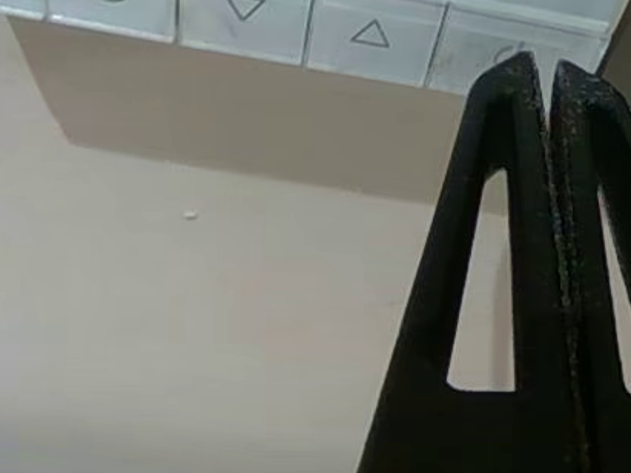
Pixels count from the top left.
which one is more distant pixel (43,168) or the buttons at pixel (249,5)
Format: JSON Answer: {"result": "pixel (43,168)"}
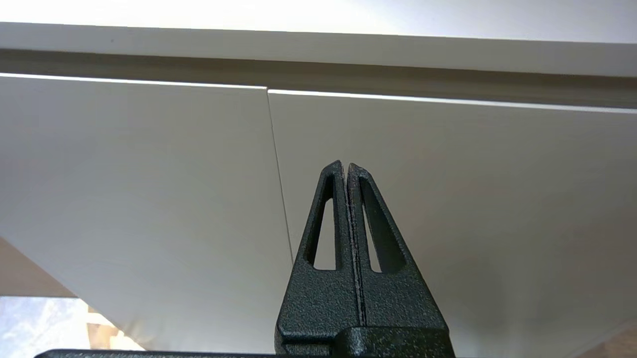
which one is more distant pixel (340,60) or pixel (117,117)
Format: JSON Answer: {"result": "pixel (117,117)"}
